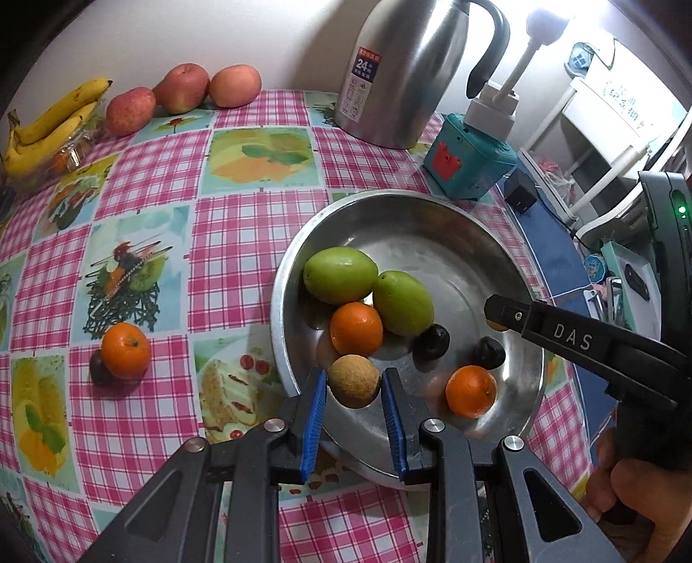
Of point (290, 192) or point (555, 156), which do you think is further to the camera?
point (555, 156)

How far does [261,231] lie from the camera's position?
0.201 metres

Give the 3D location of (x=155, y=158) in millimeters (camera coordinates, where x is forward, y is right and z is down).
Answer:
(199, -214, -160)

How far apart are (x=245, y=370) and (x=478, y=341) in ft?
0.619

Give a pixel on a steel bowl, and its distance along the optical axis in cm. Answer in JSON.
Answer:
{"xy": [432, 208], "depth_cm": 22.2}

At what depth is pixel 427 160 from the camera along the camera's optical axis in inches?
11.13

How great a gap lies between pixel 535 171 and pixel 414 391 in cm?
59.7

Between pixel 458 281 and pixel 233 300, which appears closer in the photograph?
pixel 233 300

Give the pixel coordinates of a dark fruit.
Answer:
(97, 370)

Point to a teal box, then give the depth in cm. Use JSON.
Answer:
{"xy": [469, 162], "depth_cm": 23.0}

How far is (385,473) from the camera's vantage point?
0.127 metres

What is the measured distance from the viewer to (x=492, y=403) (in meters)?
0.163

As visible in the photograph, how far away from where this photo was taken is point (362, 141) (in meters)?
0.290

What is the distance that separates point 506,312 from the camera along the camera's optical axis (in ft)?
0.491

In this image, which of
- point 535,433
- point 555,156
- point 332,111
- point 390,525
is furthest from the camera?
point 555,156

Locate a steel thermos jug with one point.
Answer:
(406,69)

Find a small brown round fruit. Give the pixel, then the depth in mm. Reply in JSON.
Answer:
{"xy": [354, 381], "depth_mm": 113}

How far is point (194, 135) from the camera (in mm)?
224

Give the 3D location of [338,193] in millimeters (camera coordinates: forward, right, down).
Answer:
(236, -11, -106)

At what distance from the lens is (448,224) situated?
0.754ft

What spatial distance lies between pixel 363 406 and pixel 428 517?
12.2 centimetres

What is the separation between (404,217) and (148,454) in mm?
276
